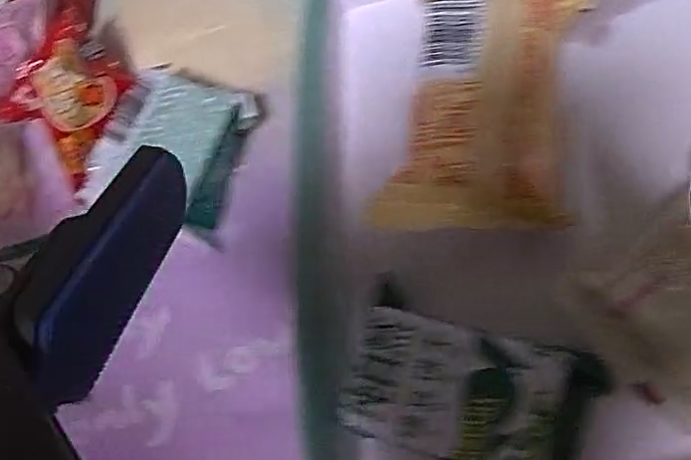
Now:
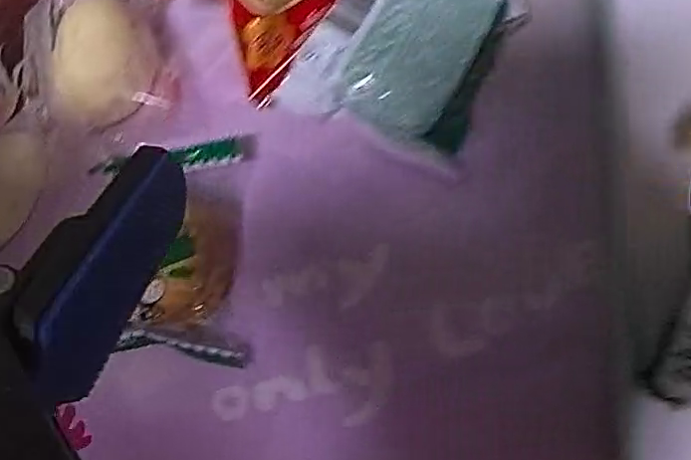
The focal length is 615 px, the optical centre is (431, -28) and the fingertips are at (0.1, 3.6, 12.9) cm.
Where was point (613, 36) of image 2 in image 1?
[335, 123]
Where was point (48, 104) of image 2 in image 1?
out of view
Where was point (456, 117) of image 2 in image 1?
[206, 203]
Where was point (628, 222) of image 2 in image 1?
[331, 283]
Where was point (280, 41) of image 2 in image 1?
[89, 151]
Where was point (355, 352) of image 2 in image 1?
[153, 390]
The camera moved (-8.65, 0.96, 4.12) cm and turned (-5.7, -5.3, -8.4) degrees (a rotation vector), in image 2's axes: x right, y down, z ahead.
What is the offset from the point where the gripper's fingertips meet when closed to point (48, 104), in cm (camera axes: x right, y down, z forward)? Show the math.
Same point in image 1: out of view, so can't triangulate
Estimated depth ≈ 20.2 cm
Right of the camera ≈ -15.0 cm
Down from the camera ≈ 5.1 cm
Offset = (right, down, depth) - fingertips = (-15.0, 5.1, 20.2) - (0.1, 3.6, 12.9) = (-15.1, 1.5, 7.3) cm
Between the fingers? no
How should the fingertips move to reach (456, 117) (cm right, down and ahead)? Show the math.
Same point in image 1: (206, 203)
Lens distortion: too large to triangulate
Estimated depth ≈ 19.0 cm
Right of the camera = (x - centre x) * depth / focal length = (456 - 431) * 19.0 / 615 = 0.8 cm
Down from the camera = (y - centre y) * depth / focal length = (117 - (-28)) * 19.0 / 615 = 4.5 cm
Offset = (right, down, depth) - fingertips = (0.8, 4.5, 19.0) - (0.1, 3.6, 12.9) = (0.7, 0.9, 6.1) cm
Between the fingers? no
